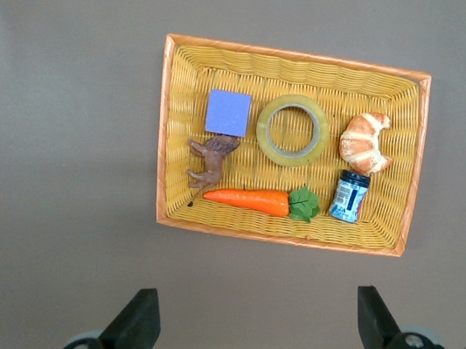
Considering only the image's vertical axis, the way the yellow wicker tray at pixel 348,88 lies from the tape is up.
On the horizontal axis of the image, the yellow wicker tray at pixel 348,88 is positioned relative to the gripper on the right.
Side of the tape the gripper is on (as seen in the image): left
